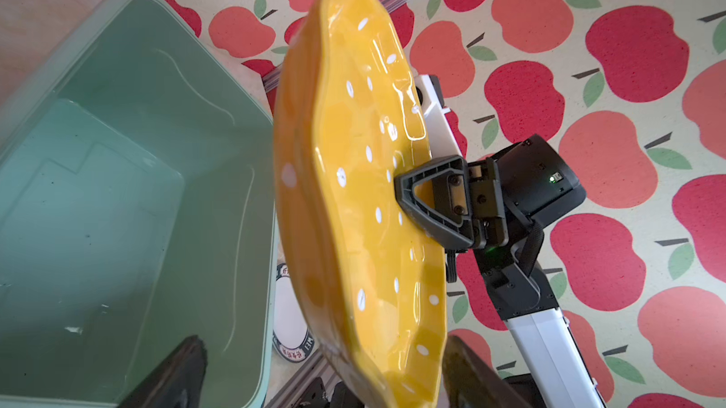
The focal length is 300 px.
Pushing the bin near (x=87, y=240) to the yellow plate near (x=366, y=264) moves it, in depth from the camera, closer
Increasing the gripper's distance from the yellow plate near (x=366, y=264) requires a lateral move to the left.
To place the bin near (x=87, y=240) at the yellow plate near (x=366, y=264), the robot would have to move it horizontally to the right in the image.
